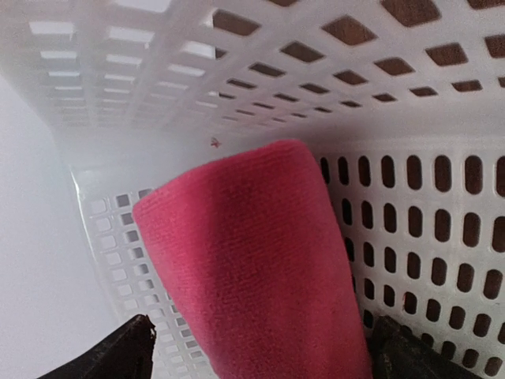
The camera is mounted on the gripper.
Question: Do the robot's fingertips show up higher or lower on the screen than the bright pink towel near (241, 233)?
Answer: lower

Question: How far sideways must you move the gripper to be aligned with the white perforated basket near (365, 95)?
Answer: 0.026 meters right

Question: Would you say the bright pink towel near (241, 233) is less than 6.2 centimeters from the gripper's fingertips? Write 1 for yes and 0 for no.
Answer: 1

